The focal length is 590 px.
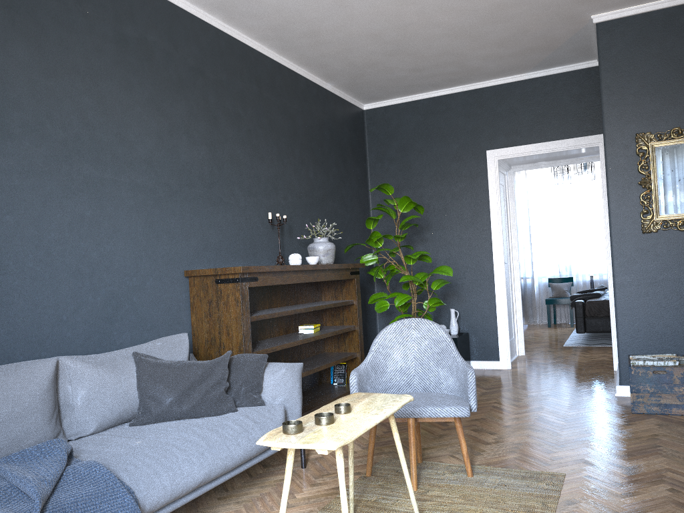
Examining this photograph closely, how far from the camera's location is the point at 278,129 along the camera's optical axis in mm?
5062

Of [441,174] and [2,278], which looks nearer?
[2,278]

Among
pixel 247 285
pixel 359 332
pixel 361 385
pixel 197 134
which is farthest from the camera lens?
pixel 359 332

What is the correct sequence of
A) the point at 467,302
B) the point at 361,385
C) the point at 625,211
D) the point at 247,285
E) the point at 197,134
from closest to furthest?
the point at 361,385, the point at 247,285, the point at 197,134, the point at 625,211, the point at 467,302

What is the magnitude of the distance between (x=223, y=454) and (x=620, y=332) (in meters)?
3.40

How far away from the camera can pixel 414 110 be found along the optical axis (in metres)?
6.54

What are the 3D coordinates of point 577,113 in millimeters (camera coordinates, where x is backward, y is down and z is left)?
(-5818, -1500, -2313)

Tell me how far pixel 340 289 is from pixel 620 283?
2.32 m

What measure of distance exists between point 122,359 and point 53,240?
70 cm

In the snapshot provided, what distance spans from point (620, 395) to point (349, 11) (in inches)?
141

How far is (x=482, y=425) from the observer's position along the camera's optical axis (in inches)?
158

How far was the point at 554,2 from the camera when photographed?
4386 millimetres

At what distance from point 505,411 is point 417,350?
57.3 inches

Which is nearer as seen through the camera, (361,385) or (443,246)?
(361,385)

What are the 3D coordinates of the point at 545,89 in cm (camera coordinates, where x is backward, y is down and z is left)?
(-594, -177, -204)

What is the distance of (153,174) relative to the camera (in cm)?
367

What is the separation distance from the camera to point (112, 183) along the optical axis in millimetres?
3369

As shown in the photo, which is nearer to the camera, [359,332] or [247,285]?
[247,285]

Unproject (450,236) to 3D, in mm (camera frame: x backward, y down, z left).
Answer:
(-6382, -314, -1170)

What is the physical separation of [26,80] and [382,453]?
9.14ft

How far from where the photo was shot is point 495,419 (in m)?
4.17

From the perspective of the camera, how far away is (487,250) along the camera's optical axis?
245 inches

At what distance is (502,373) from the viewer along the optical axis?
5917 millimetres
